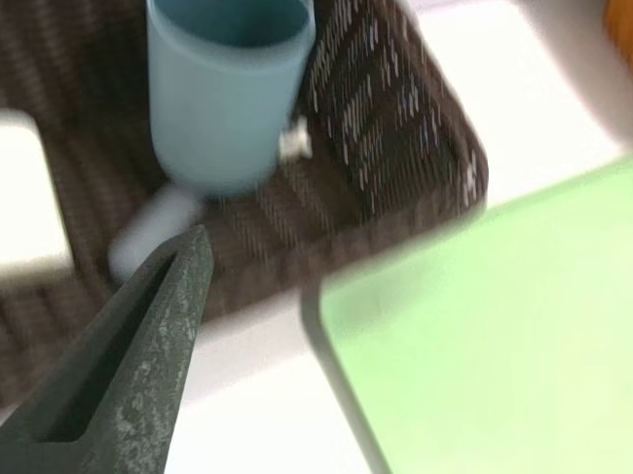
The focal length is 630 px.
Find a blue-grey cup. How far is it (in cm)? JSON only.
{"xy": [231, 16], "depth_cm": 32.3}
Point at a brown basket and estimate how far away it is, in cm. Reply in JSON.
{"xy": [18, 35], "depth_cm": 31.1}
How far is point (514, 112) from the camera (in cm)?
46.3
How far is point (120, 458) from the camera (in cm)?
7.9
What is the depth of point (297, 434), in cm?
33.8
